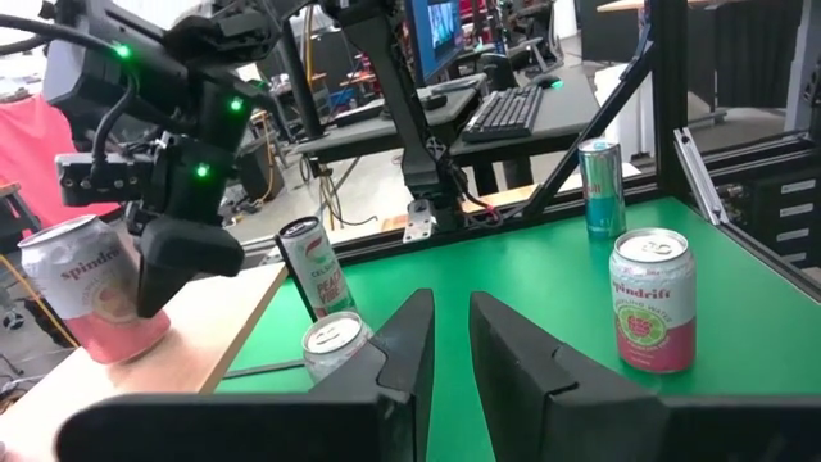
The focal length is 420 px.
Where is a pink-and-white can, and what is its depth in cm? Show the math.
Pixel: (90, 289)
Endpoints: (56, 226), (134, 359)
Apparent span = sqrt((134 - 56)**2 + (359 - 226)**2) = 154 px
True span ~ 12.9 cm
Depth = focal length * true span / apparent span = 420 * 12.9 / 154 = 35.2 cm
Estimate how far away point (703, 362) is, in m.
0.372
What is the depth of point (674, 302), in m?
0.333
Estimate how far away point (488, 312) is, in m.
0.089
